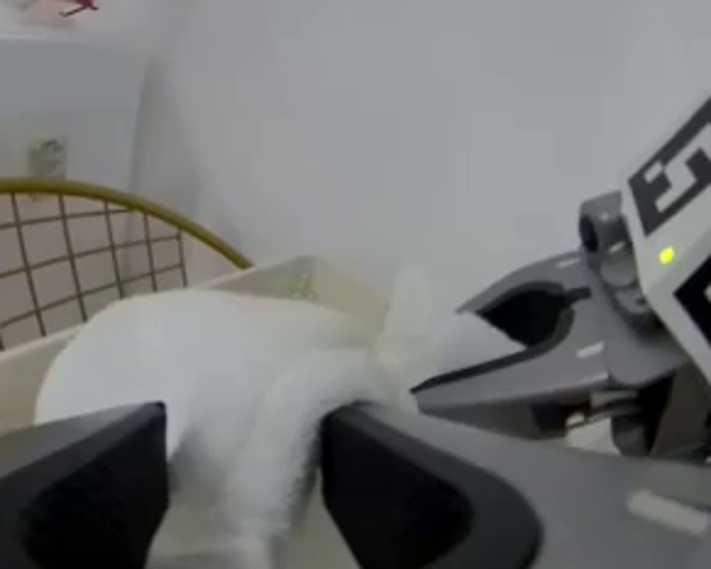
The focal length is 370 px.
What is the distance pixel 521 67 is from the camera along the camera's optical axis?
0.389 m

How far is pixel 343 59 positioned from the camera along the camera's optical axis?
38.1 cm

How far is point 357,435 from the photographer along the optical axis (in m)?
0.085

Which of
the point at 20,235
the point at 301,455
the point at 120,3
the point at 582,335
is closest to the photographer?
the point at 301,455

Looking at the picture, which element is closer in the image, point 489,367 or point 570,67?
point 489,367

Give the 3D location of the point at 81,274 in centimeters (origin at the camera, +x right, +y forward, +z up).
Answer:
(-23.3, 25.9, 0.2)

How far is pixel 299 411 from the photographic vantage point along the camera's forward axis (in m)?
0.093

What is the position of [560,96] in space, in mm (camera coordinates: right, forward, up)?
(260, 405, 214)

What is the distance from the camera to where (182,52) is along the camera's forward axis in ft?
1.193

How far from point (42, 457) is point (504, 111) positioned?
49.5 cm

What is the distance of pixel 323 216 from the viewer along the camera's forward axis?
0.477 meters

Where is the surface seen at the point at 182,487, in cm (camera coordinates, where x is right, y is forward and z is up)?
(-4.6, 9.3, -6.1)

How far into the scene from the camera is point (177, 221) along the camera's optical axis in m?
0.315

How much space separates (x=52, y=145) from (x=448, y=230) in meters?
0.474

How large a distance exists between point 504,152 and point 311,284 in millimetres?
291

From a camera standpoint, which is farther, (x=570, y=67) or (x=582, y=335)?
(x=570, y=67)

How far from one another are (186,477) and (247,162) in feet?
1.369

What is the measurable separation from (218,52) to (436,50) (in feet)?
0.856

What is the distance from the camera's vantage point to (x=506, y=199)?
467 millimetres

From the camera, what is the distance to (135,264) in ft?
1.000

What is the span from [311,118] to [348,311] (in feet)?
0.781

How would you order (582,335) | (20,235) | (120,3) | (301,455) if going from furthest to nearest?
(120,3) > (20,235) > (582,335) > (301,455)

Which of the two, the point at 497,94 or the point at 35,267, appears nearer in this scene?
the point at 35,267
